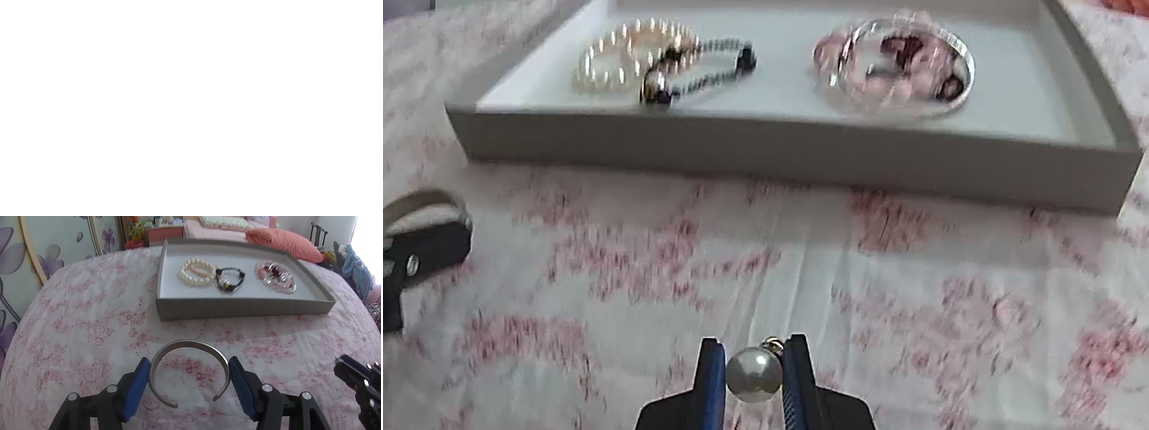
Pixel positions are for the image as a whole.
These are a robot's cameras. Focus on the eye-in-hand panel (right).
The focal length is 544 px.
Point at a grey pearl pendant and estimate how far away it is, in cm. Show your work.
Pixel: (752, 374)
Edges: (753, 402), (755, 346)
Apparent span = √((755 − 753)² + (402 − 346)²) = 56 px
True span ≈ 1.3 cm
Distance from the camera = focal length × true span / apparent span = 544 × 1.3 / 56 = 12.6 cm
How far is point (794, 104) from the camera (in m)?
0.268
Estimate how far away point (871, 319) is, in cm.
17.4
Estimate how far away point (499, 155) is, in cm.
25.6
